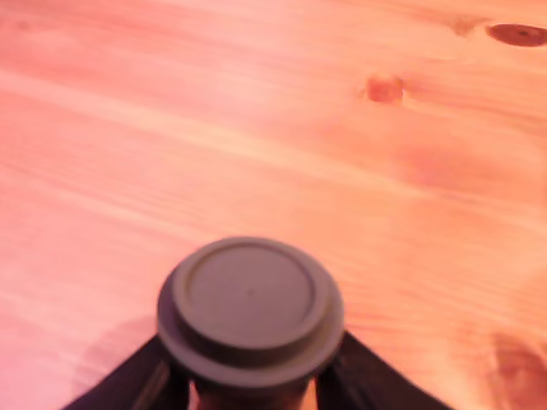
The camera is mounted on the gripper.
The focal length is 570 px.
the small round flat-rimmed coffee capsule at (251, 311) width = 4 cm
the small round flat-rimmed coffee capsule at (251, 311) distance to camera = 11 cm
